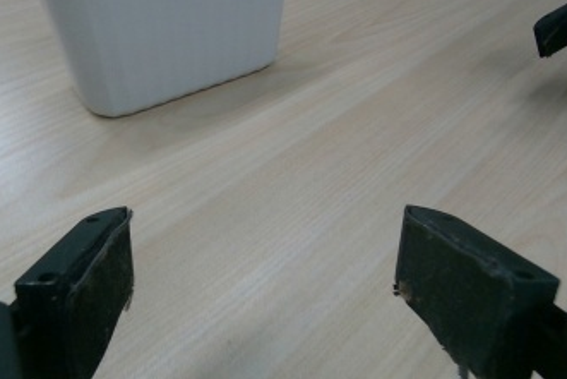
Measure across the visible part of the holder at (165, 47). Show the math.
Physical size ~ 13.7 cm
Edges: (67, 56), (274, 56)
Size in the image = 274 - 67 = 207 px
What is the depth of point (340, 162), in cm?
21.7
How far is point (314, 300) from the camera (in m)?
0.160
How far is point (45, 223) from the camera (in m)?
0.181
